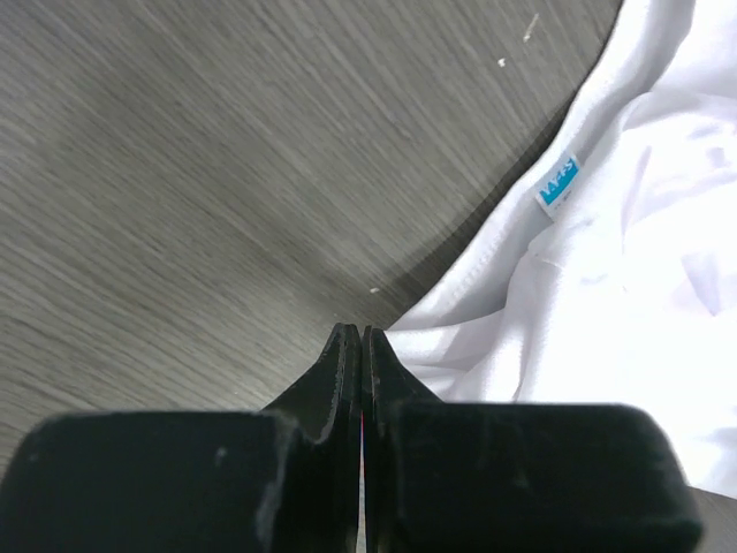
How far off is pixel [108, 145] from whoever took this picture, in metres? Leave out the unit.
0.136
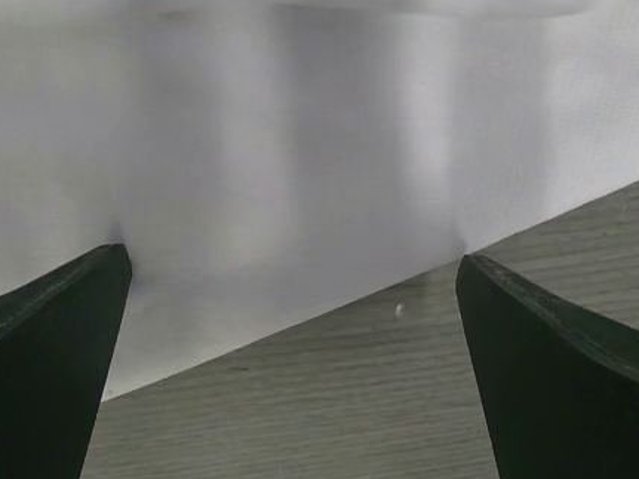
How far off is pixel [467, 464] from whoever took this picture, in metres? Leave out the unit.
0.195
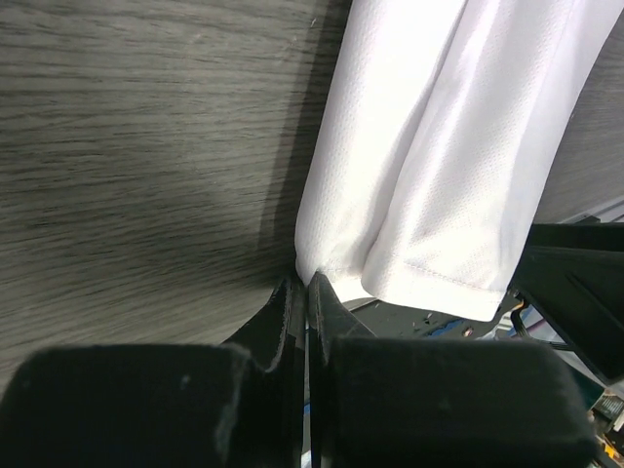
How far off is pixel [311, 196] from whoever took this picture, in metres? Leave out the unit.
0.132
